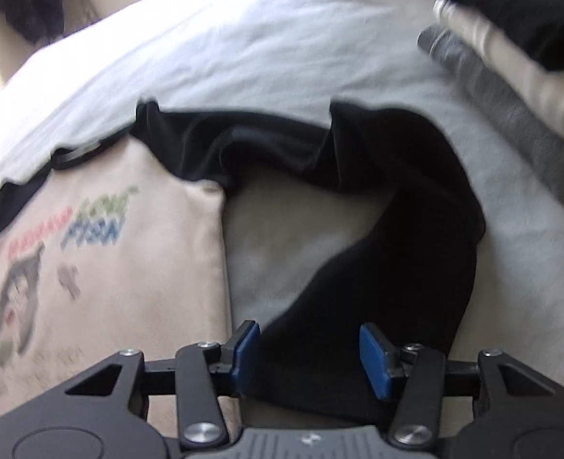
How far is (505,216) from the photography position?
18.2 cm

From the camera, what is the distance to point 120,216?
11.05 inches

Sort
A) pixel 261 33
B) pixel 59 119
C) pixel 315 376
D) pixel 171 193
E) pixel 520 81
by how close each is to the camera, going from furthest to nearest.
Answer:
pixel 59 119 > pixel 261 33 > pixel 171 193 > pixel 520 81 > pixel 315 376

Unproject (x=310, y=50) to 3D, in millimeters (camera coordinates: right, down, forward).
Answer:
(29, -205, 374)

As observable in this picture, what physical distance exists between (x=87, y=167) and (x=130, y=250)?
0.599 ft

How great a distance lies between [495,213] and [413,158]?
0.276ft

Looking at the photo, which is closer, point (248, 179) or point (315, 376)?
point (315, 376)

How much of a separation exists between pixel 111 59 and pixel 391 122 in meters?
0.763

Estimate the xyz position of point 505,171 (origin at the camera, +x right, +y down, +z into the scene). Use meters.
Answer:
(0.147, -0.040, 0.203)

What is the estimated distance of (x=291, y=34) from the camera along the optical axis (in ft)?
1.386

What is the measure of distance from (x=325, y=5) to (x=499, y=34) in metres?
0.377

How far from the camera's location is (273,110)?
0.317 meters

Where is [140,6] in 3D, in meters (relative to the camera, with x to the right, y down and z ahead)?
(-0.568, -0.870, 1.124)

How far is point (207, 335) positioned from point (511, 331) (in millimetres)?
158

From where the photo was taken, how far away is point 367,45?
0.348 meters

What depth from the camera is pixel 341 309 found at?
152 mm

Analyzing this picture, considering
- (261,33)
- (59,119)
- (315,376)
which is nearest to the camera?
(315,376)

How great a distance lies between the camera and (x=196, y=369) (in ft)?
0.274

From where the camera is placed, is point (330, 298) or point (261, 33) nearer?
point (330, 298)

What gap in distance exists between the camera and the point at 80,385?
72 mm

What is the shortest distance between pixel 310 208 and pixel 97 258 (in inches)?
6.69

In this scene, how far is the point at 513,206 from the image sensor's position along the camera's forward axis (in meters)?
0.185

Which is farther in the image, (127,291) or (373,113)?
(127,291)
